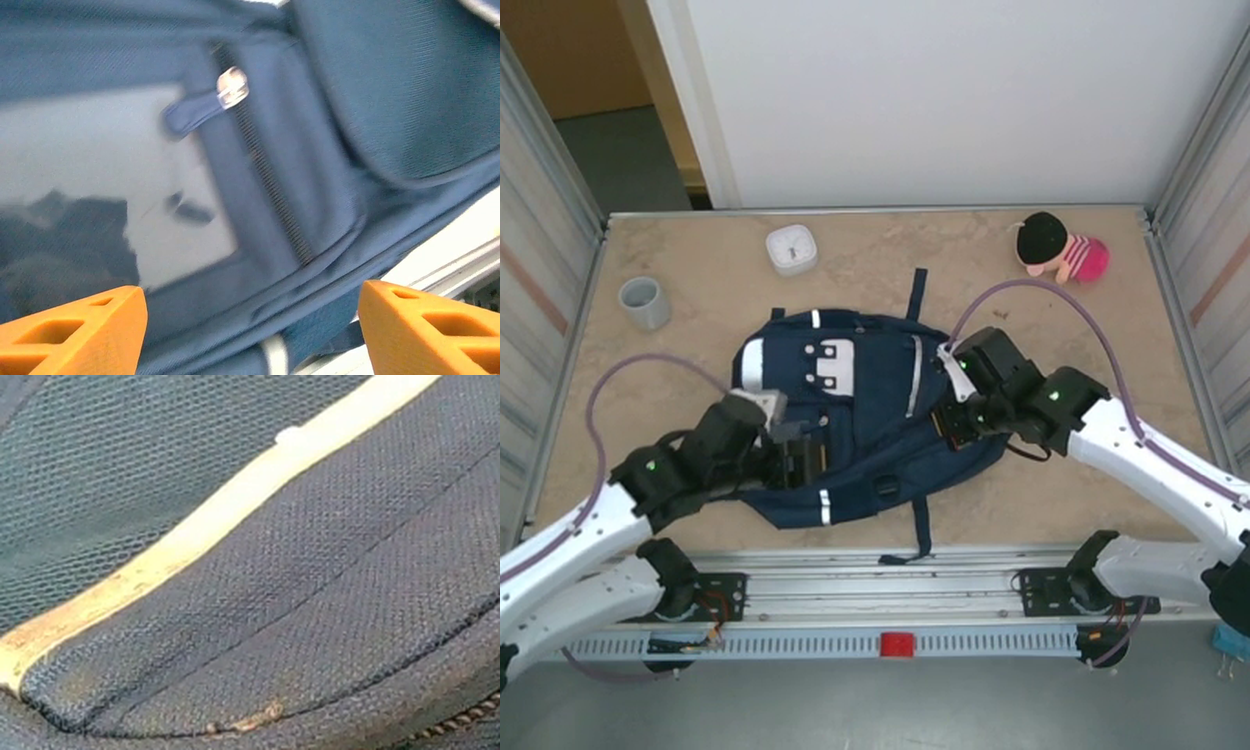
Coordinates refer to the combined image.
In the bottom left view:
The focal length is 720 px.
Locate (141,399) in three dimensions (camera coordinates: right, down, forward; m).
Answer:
(-0.024, -0.037, 0.167)

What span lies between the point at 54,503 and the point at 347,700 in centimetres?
9.1

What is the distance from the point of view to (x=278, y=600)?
0.129m

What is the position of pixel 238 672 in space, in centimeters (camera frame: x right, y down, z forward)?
(-0.2, 1.8, 11.7)

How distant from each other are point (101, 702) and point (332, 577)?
0.045 metres

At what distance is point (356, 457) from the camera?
14.5cm

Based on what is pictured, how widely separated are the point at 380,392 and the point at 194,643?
7.3cm

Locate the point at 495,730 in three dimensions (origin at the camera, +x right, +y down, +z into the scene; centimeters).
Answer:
(4.9, 3.4, 13.8)

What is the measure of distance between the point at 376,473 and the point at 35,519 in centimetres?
7.7

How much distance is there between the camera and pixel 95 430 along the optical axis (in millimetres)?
168

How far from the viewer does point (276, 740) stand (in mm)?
104

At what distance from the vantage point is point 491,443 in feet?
0.453

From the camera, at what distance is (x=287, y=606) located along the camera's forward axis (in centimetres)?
12.7

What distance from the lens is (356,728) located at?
0.104 m

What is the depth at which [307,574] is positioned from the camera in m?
0.131

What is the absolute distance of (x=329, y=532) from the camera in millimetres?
136

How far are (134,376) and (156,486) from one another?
0.026m
